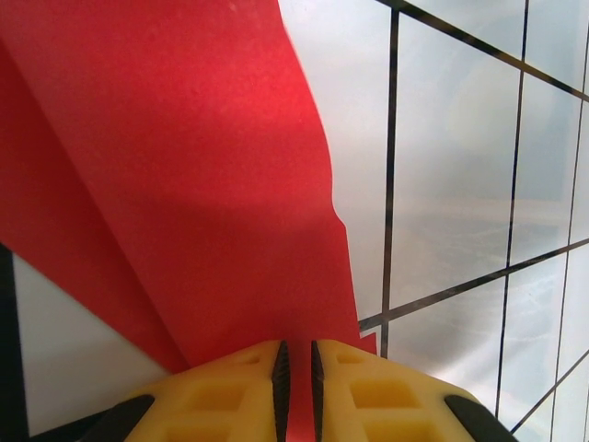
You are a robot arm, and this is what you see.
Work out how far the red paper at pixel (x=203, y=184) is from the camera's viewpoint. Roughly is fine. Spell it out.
eight centimetres
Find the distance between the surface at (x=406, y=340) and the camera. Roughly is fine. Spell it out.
thirteen centimetres
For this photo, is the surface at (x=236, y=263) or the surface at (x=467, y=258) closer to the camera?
the surface at (x=236, y=263)
